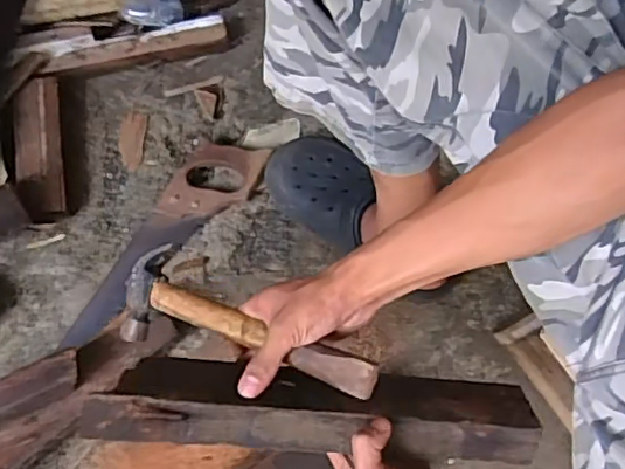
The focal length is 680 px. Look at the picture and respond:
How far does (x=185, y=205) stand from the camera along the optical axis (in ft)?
2.831

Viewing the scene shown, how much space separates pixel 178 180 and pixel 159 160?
5.3 cm

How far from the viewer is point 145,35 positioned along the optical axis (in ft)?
2.971

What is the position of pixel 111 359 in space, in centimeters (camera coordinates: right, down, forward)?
(-23.1, 14.5, 78.7)

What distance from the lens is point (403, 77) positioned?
47.8 centimetres

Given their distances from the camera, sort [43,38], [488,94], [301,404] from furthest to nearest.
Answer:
[43,38] → [301,404] → [488,94]

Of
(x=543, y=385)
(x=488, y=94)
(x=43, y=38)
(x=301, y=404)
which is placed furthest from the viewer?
(x=43, y=38)

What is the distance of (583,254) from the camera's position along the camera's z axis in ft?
1.629

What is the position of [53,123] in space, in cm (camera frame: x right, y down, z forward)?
(-32.2, -13.7, 86.6)

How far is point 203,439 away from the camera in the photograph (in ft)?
1.718

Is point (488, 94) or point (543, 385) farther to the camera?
point (543, 385)

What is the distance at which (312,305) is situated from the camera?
1.725ft

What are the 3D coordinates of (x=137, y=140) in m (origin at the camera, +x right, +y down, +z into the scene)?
(-0.230, -0.122, 0.910)

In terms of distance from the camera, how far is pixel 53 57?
88.1cm

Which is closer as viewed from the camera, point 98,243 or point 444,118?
point 444,118

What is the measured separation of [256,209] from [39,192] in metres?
0.268

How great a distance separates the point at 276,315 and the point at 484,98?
22.4 centimetres

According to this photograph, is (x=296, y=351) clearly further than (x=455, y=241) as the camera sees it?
Yes

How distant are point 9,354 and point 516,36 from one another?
0.692 metres

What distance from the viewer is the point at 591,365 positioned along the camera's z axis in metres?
0.495

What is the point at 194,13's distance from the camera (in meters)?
0.960

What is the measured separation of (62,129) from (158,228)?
174mm

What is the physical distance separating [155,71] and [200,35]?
0.255 feet
